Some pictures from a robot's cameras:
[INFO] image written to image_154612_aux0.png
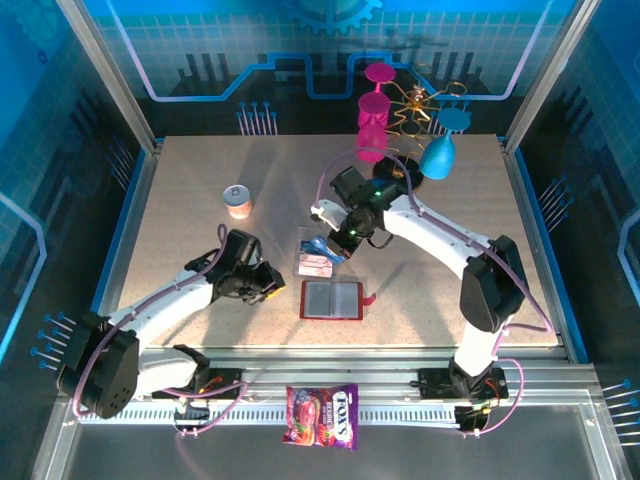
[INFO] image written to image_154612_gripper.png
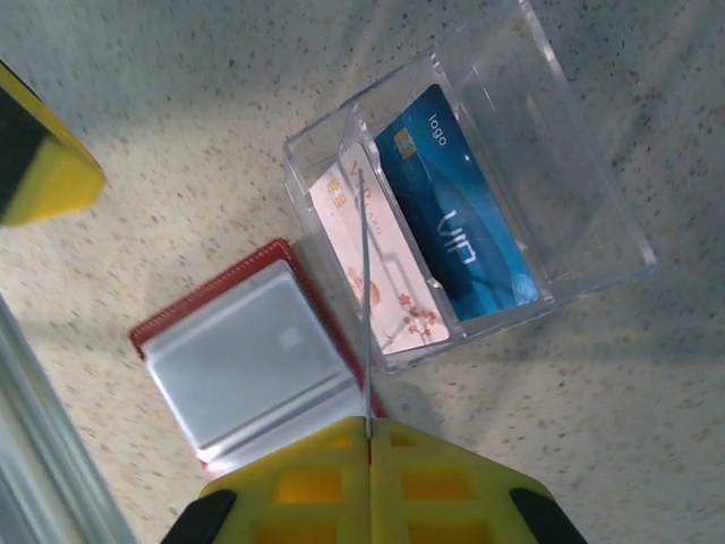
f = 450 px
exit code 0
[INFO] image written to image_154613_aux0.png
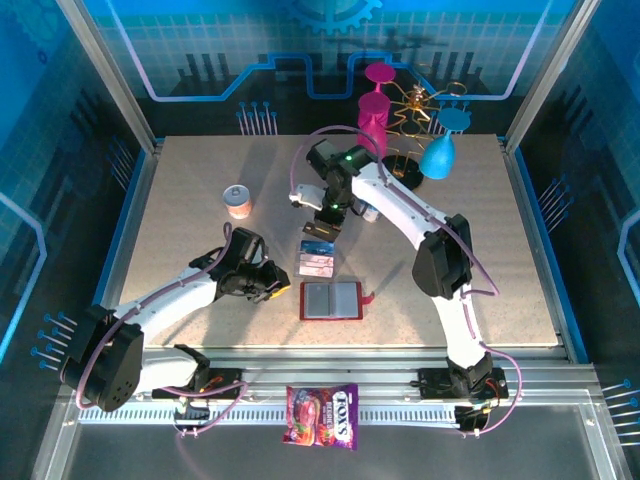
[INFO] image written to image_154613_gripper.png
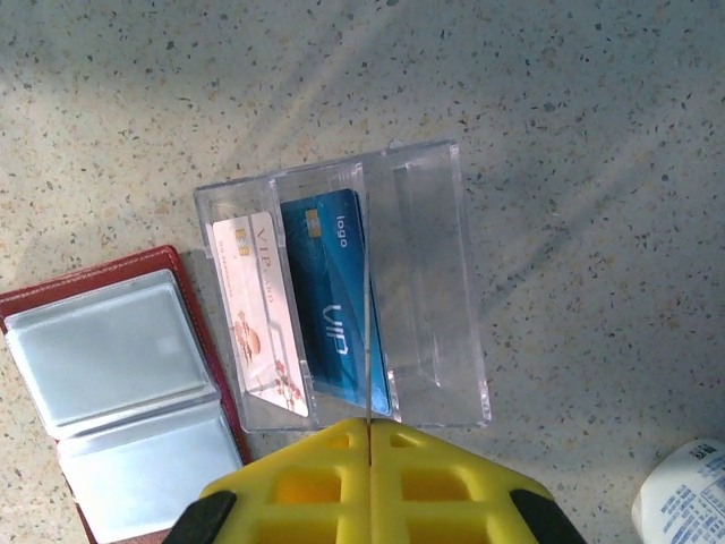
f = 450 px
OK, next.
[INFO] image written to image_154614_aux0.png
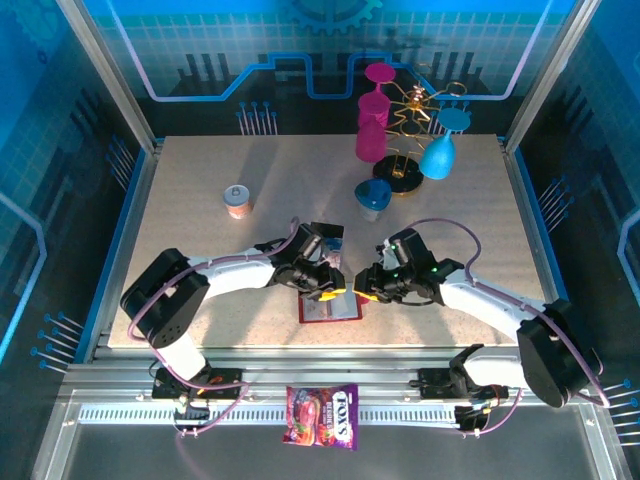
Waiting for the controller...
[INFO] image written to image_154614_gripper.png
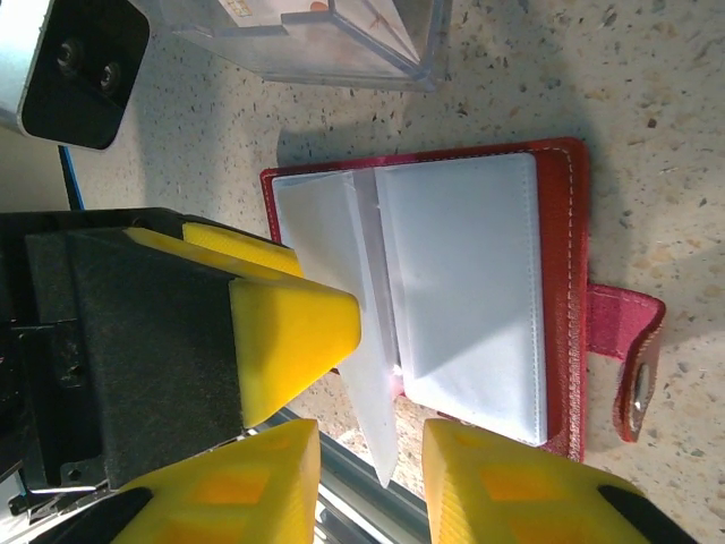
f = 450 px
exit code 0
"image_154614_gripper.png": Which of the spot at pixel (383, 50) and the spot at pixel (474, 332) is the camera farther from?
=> The spot at pixel (474, 332)
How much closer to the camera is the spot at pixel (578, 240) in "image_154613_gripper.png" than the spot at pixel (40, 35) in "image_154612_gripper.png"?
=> 0.041 m
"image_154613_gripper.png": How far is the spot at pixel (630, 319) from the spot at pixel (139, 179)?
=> 0.249 m
